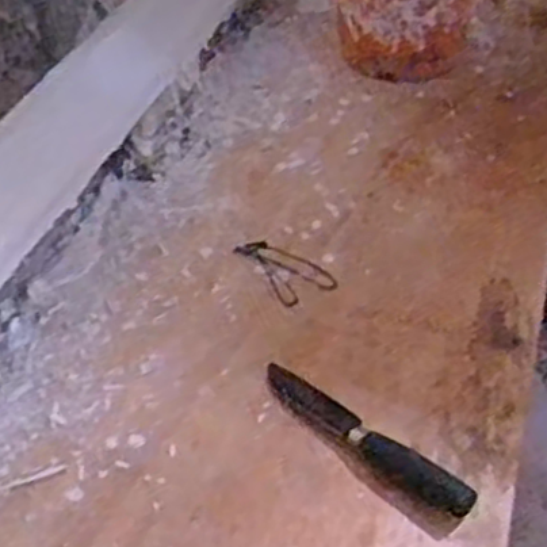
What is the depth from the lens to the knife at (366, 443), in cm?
74.3
